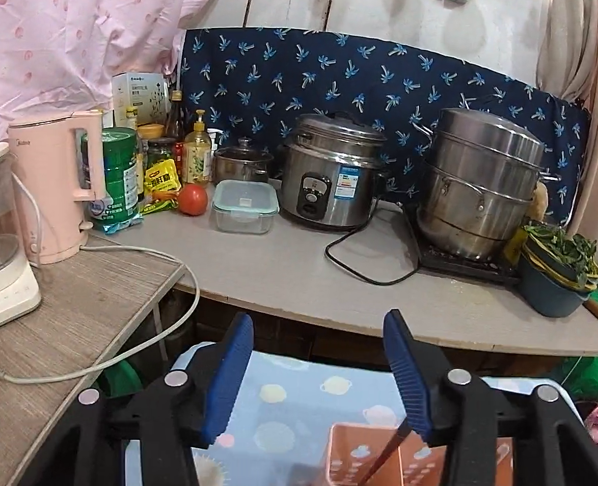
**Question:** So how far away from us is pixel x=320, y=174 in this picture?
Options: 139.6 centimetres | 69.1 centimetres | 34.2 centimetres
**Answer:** 69.1 centimetres

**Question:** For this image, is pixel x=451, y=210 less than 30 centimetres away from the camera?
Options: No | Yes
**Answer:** No

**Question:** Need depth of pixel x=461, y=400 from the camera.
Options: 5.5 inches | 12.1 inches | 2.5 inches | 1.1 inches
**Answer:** 2.5 inches

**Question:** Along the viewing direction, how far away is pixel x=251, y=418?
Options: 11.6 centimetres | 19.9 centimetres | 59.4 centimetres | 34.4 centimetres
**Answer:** 34.4 centimetres

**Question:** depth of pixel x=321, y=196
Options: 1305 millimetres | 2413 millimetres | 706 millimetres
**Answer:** 706 millimetres

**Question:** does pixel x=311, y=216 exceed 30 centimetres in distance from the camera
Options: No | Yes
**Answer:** Yes

